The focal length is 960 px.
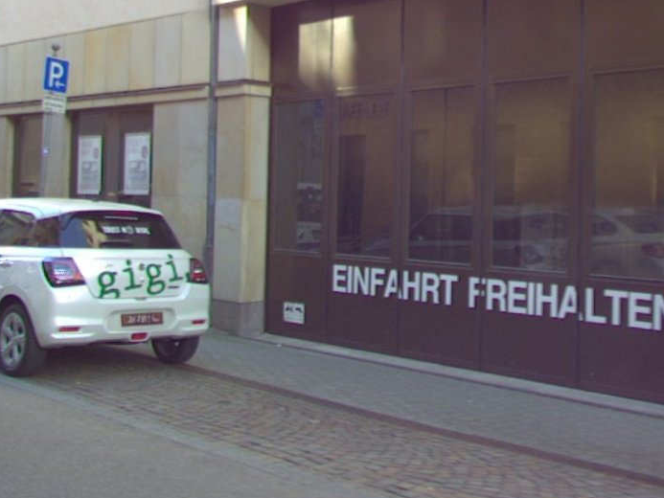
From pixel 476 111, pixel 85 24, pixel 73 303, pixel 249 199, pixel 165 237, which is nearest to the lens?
pixel 73 303

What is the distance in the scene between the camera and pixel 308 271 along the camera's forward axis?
462 inches

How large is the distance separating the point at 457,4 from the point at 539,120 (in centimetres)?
167

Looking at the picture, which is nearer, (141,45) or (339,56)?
(339,56)

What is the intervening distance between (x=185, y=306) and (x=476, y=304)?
2923mm

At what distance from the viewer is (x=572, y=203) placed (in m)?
8.84

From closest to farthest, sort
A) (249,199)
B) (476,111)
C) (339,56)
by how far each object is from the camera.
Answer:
(476,111), (339,56), (249,199)

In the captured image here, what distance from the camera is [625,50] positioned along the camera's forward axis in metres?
8.26

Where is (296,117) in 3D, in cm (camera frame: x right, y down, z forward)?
(-44, -165, 1230)

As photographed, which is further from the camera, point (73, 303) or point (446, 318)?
point (446, 318)

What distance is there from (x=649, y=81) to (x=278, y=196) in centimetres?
541

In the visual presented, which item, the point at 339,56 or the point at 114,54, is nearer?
the point at 339,56

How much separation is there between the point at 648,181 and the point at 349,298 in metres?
4.09

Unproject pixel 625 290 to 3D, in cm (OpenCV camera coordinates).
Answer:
(262, 37, 838)

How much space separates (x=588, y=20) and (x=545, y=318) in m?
2.78

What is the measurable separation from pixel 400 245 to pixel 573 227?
2230 millimetres

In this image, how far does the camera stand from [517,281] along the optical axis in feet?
30.5

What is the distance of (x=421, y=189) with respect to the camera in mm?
10378

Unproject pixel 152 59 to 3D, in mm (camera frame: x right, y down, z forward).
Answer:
(-2461, -2559, 13441)

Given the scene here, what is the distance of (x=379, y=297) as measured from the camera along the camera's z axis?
1076 cm

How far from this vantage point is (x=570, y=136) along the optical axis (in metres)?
8.67

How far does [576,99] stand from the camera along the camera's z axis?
8673mm

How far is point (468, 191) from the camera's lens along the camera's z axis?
9.90m
